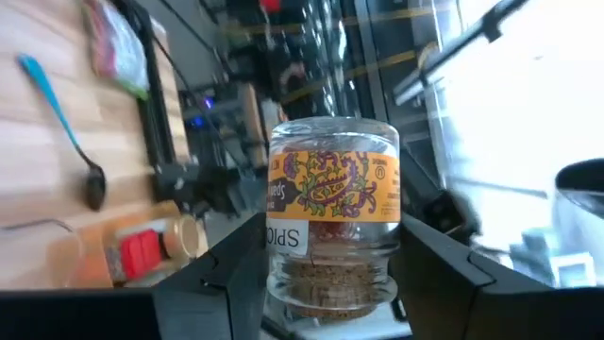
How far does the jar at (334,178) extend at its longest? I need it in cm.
5.5 cm.
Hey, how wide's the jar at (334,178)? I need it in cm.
3.9 cm.
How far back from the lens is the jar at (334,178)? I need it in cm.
8.4 cm.
